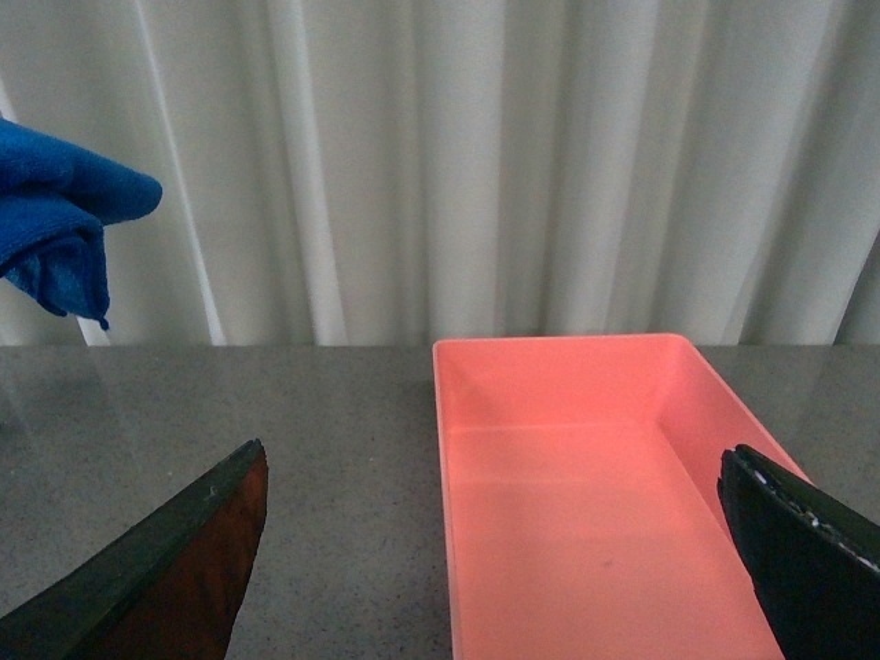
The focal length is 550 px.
Along the line the hand is pointing, how far ahead of the fingertips does the blue towel at <52, 248> lie in cm? Return JSON.
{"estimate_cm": 17.9}
What lateral correction lines the TCP up with the blue towel at <52, 248> in cm? Return JSON. Use signs: + is right.
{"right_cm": -20.1}
